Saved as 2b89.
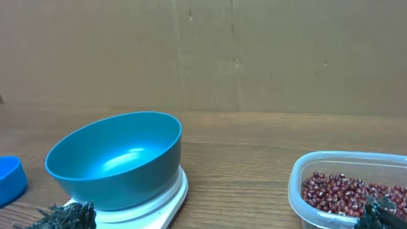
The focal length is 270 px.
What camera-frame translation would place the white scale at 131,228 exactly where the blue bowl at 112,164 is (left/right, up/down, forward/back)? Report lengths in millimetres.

62 millimetres to the left, 60 millimetres up, 93 millimetres forward

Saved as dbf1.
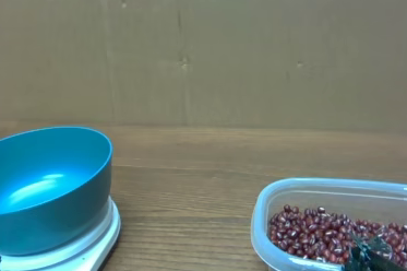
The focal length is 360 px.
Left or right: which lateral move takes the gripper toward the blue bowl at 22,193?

Left

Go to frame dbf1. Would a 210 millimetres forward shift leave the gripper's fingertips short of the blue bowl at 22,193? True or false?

True

